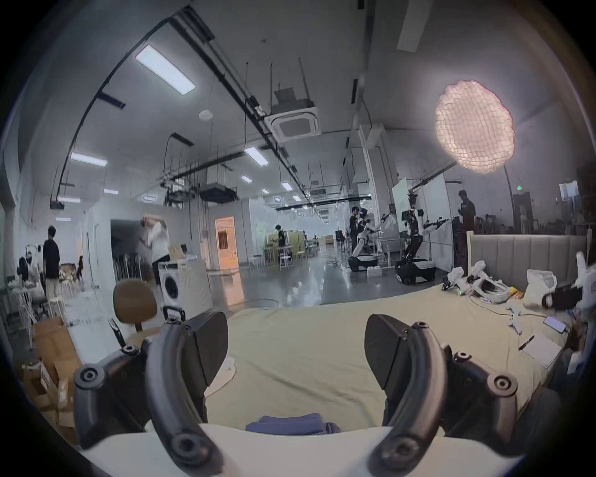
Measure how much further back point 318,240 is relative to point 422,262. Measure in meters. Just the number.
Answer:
4.88
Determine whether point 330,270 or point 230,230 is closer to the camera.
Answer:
point 330,270
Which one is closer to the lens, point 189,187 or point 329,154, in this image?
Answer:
point 189,187
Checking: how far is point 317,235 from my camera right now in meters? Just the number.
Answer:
7.62
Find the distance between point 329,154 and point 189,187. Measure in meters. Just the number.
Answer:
6.50
